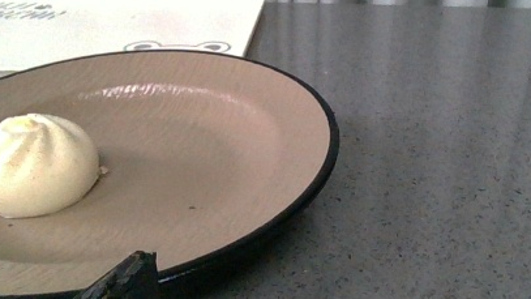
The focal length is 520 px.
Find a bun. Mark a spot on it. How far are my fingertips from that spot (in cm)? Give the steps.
Where the fingertips would meet: pixel (355, 268), depth ≈ 10.0 cm
Bun: pixel (31, 166), depth ≈ 23.7 cm
Forward = object depth - fingertip depth = 23.7 - 10.0 = 13.7 cm
Right of the fingertips ≈ -13.8 cm
Down from the fingertips ≈ -1.6 cm
Total distance = sqrt(forward^2 + right^2 + down^2) = sqrt(13.7^2 + (-13.8)^2 + (-1.6)^2) = 19.5 cm
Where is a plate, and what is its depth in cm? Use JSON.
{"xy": [223, 131], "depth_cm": 31.2}
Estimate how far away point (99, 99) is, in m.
0.334
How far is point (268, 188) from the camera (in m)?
0.250
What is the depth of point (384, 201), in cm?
29.5
